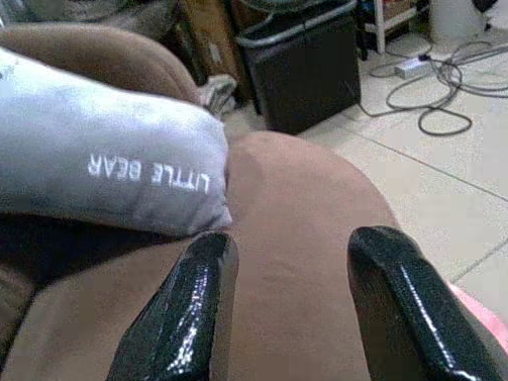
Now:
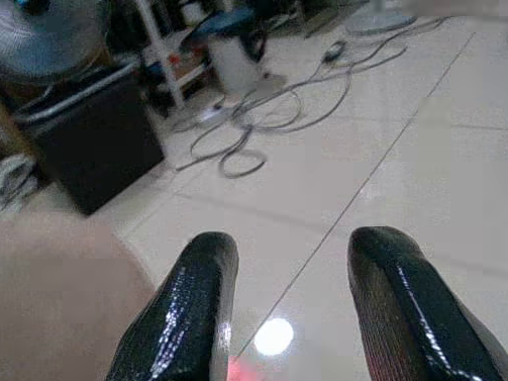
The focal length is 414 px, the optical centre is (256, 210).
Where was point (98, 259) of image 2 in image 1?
[353, 191]
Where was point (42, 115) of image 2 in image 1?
[265, 42]
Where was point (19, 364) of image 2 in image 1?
[309, 262]
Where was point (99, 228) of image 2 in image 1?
[342, 162]
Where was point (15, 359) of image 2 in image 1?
[305, 257]
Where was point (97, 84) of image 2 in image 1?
[319, 17]
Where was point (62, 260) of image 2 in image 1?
[322, 184]
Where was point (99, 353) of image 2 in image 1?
hidden
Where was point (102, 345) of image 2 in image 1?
hidden
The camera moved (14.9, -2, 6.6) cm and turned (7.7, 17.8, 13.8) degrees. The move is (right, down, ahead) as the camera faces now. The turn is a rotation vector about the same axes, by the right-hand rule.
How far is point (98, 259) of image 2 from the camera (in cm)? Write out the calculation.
Same point in image 1: (353, 191)
Lens distortion: small
With the camera's turn undone = (353, 191) rotated by (-7.7, -17.8, -13.8) degrees = (223, 240)
Shift in x = 223 - 98 = 125 px
Pixels from centre = 223 - 256 = -33 px
Depth = (focal length · move right - pixels from centre · move ahead) / shift = (414 · 14.9 - (-33) · 6.6) / 125 = (6168.6 - (-217.8)) / 125 = 6386.4 / 125 = 51.1 cm
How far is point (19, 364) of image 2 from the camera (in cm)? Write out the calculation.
Same point in image 1: (309, 262)
Lens distortion: small
With the camera's turn undone = (309, 262) rotated by (-7.7, -17.8, -13.8) degrees = (198, 321)
Shift in x = 198 - 19 = 179 px
Pixels from centre = 198 - 256 = -58 px
Depth = (focal length · move right - pixels from centre · move ahead) / shift = (414 · 14.9 - (-58) · 6.6) / 179 = (6168.6 - (-382.8)) / 179 = 6551.4 / 179 = 36.6 cm
